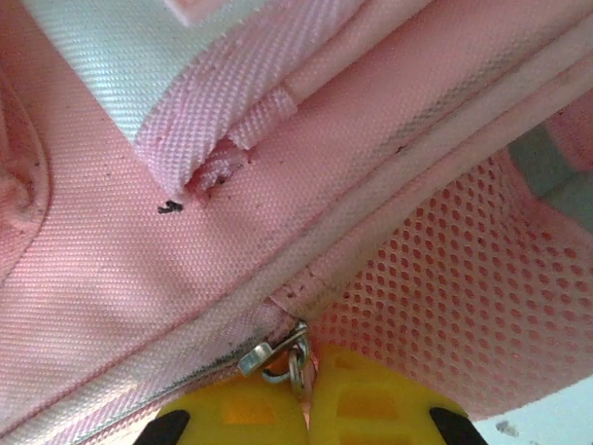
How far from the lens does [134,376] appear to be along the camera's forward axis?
74mm

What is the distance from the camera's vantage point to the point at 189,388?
7.2 cm

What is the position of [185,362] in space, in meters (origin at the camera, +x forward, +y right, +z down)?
(0.073, -0.021, 0.027)

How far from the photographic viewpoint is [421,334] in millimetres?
86

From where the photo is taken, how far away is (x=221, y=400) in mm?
67

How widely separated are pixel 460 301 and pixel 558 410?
81 mm

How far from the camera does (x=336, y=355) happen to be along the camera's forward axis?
0.083 m

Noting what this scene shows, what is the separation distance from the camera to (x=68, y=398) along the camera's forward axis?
0.241 ft

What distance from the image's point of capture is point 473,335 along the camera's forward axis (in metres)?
0.083

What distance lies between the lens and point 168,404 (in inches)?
2.66

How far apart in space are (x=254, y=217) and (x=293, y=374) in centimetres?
3.1

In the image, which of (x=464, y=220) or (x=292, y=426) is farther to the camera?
(x=464, y=220)

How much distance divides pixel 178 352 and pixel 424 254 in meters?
0.055

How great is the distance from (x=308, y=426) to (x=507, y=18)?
81mm

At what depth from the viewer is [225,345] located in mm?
74

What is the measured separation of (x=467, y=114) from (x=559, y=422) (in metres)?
0.116

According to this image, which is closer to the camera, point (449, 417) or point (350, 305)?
point (449, 417)

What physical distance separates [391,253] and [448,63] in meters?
0.040

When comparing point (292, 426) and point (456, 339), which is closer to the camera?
point (292, 426)

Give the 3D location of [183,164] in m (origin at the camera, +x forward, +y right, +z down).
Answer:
(0.071, -0.021, -0.011)

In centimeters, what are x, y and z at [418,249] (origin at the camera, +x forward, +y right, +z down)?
(8.5, 2.7, 0.6)
